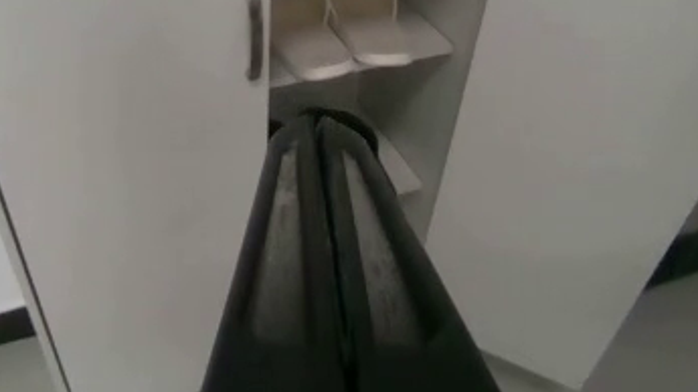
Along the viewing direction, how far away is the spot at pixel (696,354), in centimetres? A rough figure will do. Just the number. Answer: 111
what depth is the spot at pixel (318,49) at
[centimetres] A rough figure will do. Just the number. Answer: 63
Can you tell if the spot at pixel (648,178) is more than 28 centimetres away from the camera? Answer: yes
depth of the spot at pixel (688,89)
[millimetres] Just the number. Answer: 579
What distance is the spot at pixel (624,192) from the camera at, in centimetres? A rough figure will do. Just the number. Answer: 66
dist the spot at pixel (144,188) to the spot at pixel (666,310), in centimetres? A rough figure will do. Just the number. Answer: 94
